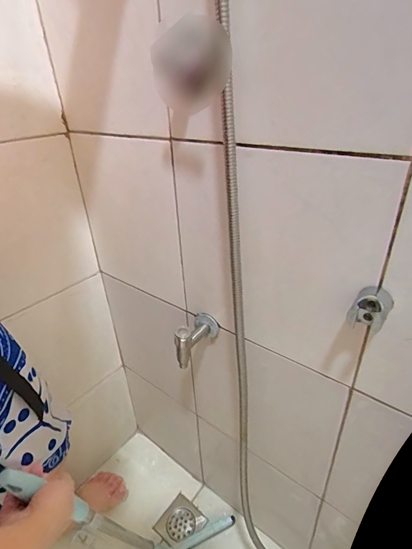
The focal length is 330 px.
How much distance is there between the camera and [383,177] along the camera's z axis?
0.317m

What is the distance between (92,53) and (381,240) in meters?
0.472

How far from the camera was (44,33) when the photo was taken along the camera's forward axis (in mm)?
524

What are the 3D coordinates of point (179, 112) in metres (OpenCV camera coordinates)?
(-0.035, -0.210, 0.424)

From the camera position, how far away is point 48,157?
597mm

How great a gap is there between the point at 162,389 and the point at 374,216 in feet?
2.147

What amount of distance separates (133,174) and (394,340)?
0.445 meters

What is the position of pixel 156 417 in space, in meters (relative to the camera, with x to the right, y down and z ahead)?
(-0.139, 0.405, 0.928)

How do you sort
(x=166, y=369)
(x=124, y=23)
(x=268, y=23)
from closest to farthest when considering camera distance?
(x=268, y=23) → (x=124, y=23) → (x=166, y=369)

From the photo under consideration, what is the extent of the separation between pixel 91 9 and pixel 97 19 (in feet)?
0.052

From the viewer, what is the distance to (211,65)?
34.9 cm

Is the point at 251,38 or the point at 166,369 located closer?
the point at 251,38

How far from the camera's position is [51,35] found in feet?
1.692

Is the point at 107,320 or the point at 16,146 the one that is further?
the point at 107,320

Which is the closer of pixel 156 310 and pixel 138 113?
pixel 138 113

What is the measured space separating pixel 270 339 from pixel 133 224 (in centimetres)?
31.8

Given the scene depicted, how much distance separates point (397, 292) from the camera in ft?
1.167

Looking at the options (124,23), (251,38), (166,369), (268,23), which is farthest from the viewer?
(166,369)

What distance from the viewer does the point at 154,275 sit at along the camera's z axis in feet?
2.078

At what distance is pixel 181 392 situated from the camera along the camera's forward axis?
2.520ft

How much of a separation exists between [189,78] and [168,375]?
2.015ft

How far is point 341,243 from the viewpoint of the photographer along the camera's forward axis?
37.7cm

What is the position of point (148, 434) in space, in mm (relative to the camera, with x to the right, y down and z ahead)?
(-176, 489, 1002)
